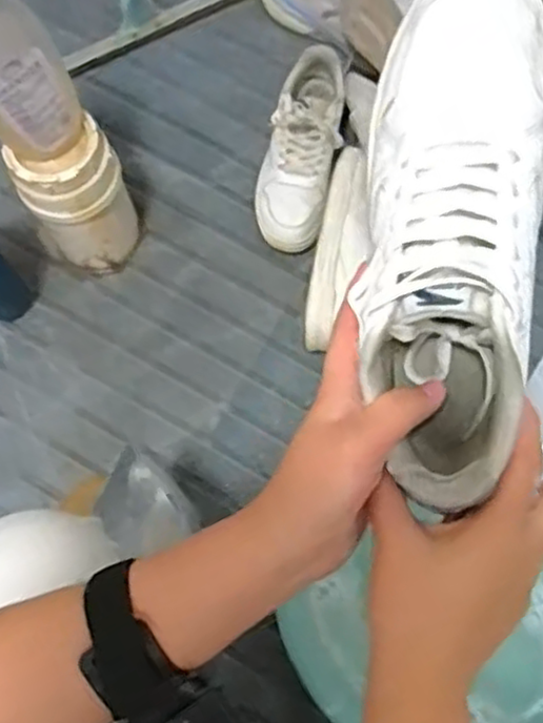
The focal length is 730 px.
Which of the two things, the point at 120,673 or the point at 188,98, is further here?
the point at 188,98

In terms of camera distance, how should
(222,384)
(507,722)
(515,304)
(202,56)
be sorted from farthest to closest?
(202,56) > (222,384) > (507,722) > (515,304)

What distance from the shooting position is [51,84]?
2.431 feet

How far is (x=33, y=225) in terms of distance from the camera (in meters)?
0.952

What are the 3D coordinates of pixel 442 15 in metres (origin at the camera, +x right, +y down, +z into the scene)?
(0.077, -0.154, 0.345)

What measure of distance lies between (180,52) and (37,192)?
36.1 centimetres

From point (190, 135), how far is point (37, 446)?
0.454 metres

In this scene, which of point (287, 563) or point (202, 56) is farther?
point (202, 56)

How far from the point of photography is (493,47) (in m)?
0.338

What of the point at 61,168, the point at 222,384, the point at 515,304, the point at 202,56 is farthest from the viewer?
the point at 202,56

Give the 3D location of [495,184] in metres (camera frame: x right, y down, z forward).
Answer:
(0.099, -0.077, 0.330)

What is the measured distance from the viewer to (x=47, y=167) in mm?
811

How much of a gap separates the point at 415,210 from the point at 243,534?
0.171 meters

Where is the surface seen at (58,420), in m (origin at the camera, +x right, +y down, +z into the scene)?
(-0.261, 0.076, 0.913)

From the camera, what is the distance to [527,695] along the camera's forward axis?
0.718 metres

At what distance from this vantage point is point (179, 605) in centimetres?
33.8

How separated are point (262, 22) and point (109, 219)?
1.255 ft

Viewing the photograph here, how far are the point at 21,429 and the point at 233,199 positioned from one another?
0.394 meters

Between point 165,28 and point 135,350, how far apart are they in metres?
0.441

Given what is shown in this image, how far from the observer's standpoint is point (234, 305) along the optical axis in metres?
0.943

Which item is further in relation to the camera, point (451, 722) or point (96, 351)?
point (96, 351)

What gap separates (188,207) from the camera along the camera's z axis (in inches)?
38.33

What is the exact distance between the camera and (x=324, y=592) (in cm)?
74.8
